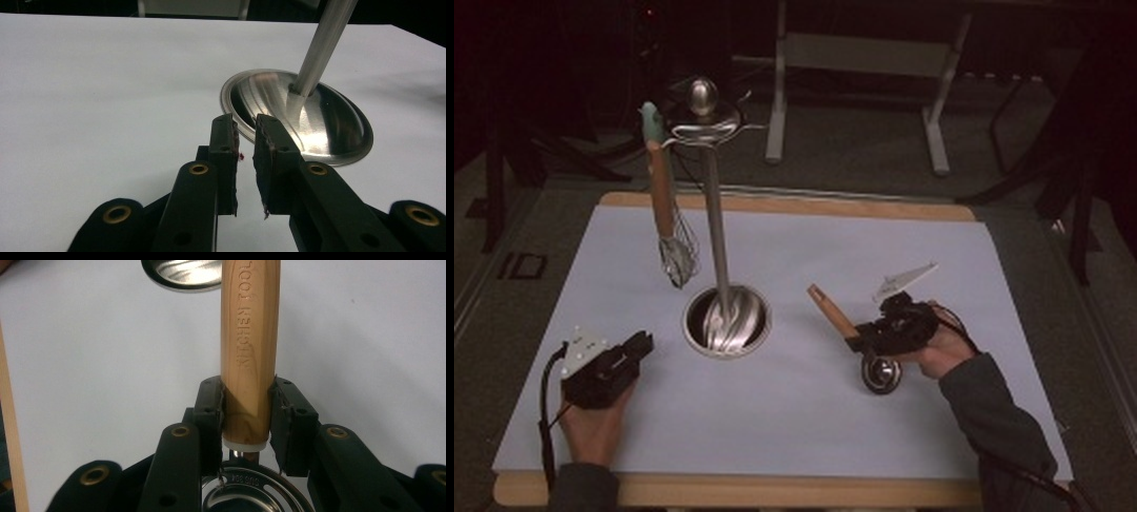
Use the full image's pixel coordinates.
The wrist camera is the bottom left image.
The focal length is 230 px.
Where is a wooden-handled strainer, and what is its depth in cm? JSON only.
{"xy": [248, 354], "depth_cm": 9.2}
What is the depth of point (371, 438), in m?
0.148
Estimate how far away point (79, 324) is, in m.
0.237
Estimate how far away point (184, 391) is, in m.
0.186
